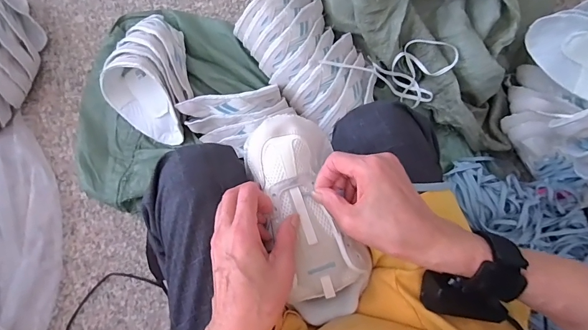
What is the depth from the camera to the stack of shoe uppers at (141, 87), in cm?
78.9
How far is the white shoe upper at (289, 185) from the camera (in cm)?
38.4
